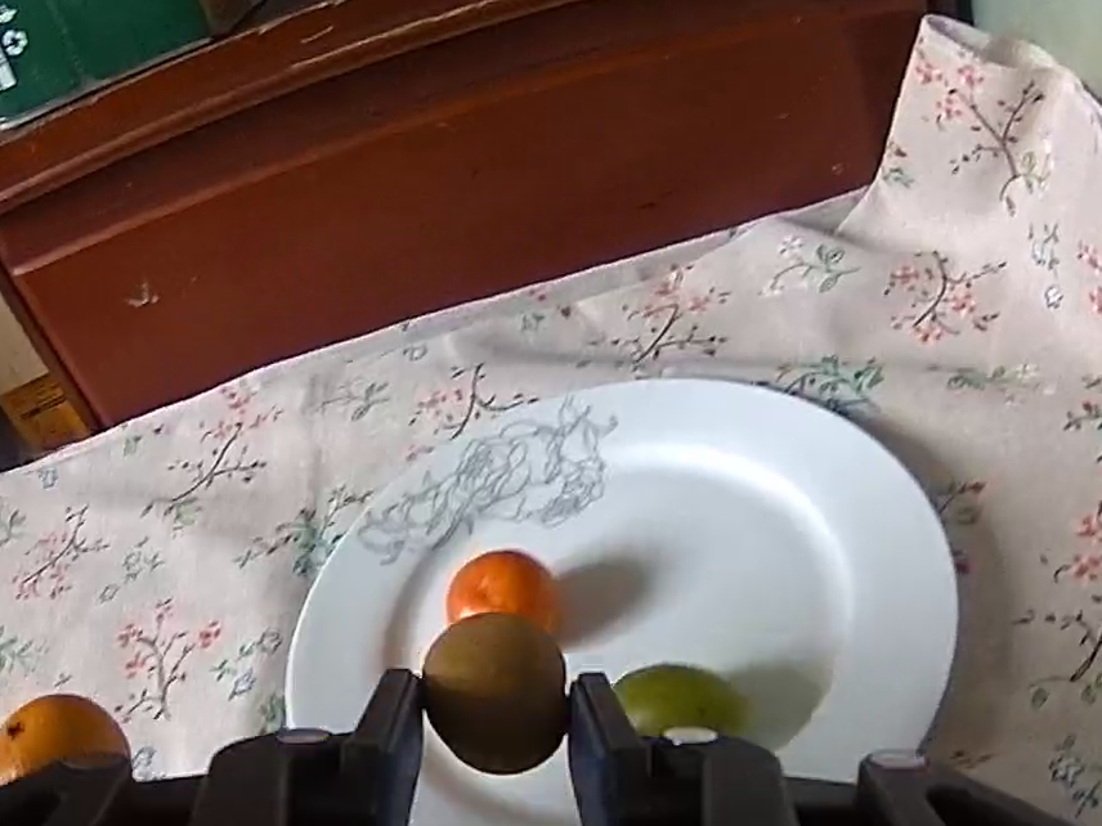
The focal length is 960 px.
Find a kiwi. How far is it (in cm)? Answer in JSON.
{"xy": [491, 669], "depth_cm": 13.8}
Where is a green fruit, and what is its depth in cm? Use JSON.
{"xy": [663, 697], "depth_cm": 23.6}
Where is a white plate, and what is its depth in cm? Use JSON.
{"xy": [734, 529], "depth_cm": 30.3}
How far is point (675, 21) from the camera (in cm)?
34.6
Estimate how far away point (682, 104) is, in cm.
37.1
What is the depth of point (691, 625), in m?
0.280
